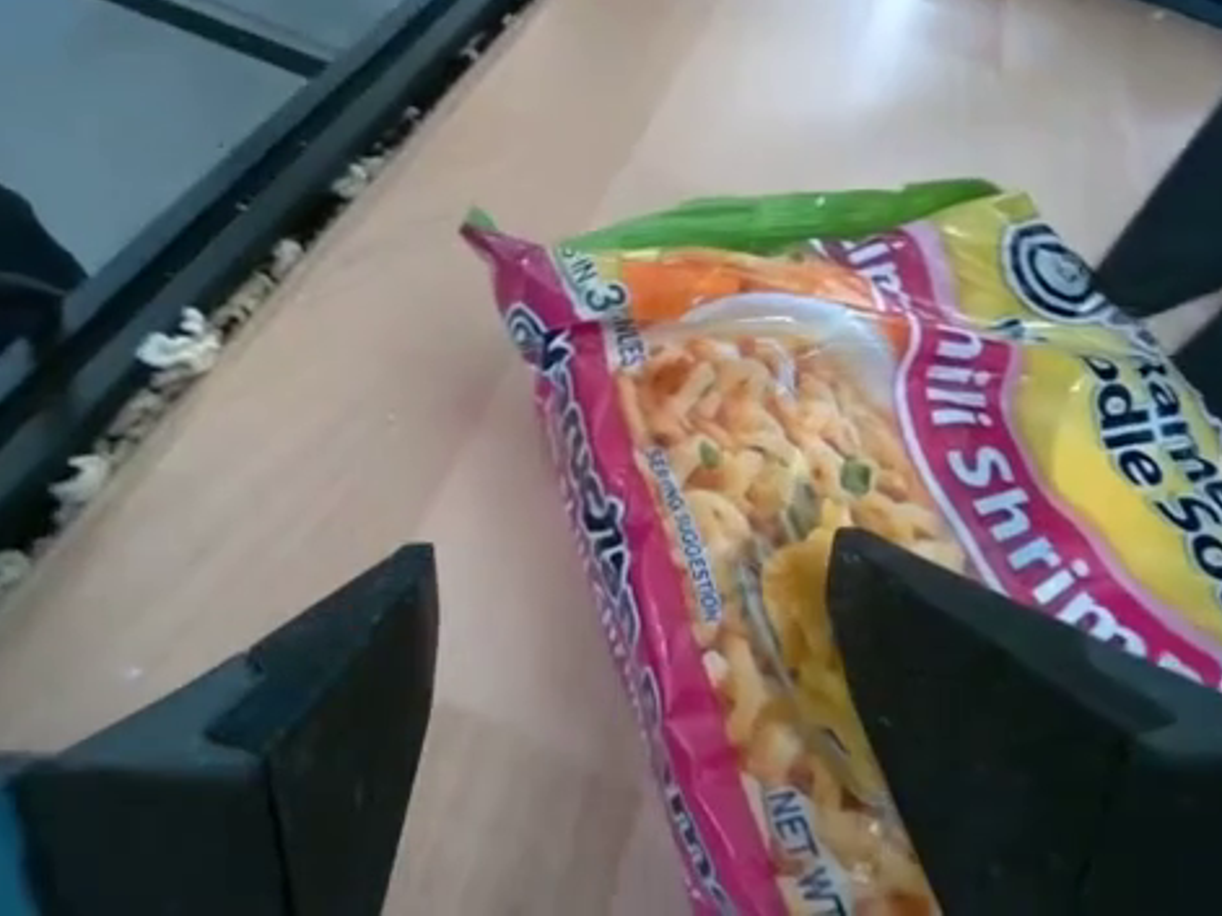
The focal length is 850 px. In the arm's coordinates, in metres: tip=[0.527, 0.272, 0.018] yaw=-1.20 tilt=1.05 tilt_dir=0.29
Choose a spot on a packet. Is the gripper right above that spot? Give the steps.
Packet: pixel (823, 367)
Where the gripper would land: (637, 592)
Error right in the image ≈ 0.025 m
Error up in the image ≈ 0.029 m
Image right, in the arm's axes = (cos(yaw), sin(yaw)) = (cos(-1.20), sin(-1.20)) = (0.362, -0.932)
Image up, in the arm's axes = (-sin(yaw), cos(yaw)) = (0.932, 0.362)
Move = error right × image right + error up × image up = 0.025 × (0.362, -0.932) + 0.029 × (0.932, 0.362) = (0.036, -0.013) m
Goal = tip + move = (0.527, 0.272) + (0.036, -0.013) = (0.563, 0.259) m
Length of the move = √(0.036² + (-0.013)²) = 0.038 m
Lined up (within 0.02 m)? 0.038 ≥ 0.02, so no
